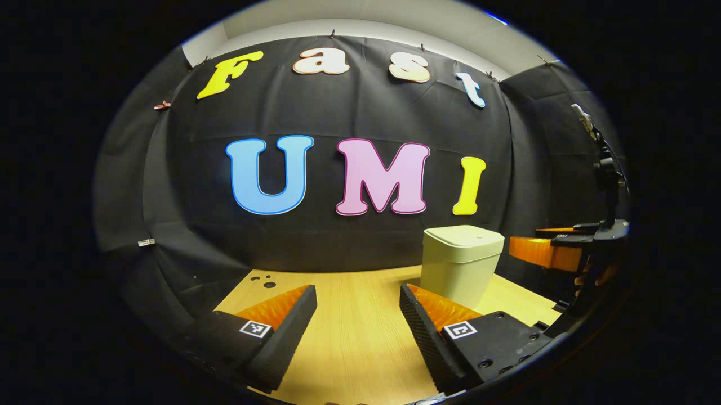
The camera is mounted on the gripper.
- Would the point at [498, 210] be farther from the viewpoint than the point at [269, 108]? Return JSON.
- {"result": true}
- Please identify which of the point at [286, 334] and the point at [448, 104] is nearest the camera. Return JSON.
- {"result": "point at [286, 334]"}
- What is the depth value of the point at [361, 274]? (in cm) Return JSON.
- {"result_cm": 74.7}
